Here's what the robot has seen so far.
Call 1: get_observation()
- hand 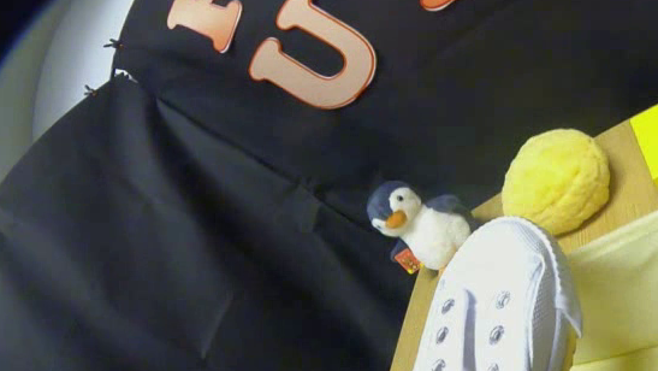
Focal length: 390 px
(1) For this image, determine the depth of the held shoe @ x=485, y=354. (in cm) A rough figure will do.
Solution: The held shoe @ x=485, y=354 has a depth from the camera of 13 centimeters.
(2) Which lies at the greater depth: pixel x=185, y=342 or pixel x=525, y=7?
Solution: Of pixel x=185, y=342 and pixel x=525, y=7, the one with the larger depth is pixel x=185, y=342.
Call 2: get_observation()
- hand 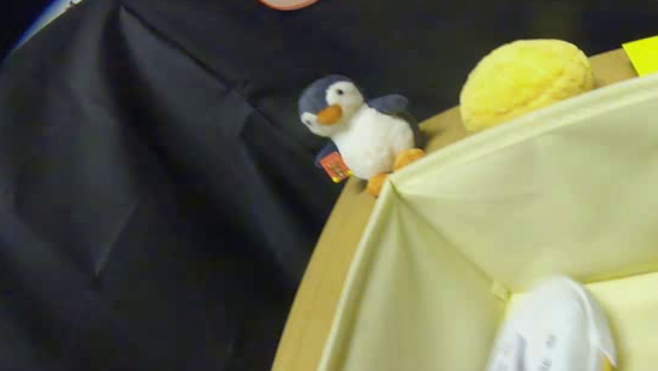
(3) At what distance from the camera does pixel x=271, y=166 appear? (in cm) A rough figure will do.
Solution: Seen from the camera, pixel x=271, y=166 lies at a depth of 108 centimeters.
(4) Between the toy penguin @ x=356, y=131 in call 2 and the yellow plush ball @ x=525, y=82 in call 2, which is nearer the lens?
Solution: Looking at the yellow plush ball @ x=525, y=82 in call 2 and the toy penguin @ x=356, y=131 in call 2, the camera sits closer to the yellow plush ball.
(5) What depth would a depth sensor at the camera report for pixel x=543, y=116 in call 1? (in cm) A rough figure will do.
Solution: Pixel x=543, y=116 in call 1 sits 72 centimeters from the camera.
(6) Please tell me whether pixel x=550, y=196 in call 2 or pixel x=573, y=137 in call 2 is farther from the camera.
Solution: Comparing how far pixel x=550, y=196 in call 2 and pixel x=573, y=137 in call 2 are from the camera, the farther is pixel x=550, y=196 in call 2.
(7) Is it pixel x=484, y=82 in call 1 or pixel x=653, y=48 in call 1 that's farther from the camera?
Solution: As for pixel x=484, y=82 in call 1 and pixel x=653, y=48 in call 1, the farther away is pixel x=484, y=82 in call 1.
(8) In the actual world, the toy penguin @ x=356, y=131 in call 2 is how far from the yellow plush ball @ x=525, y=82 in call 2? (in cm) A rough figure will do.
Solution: The yellow plush ball @ x=525, y=82 in call 2 lies at a distance from the toy penguin @ x=356, y=131 in call 2 of about 28 centimeters.
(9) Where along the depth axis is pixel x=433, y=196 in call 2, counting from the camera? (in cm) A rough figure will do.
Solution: Seen from the camera, pixel x=433, y=196 in call 2 lies at a depth of 22 centimeters.
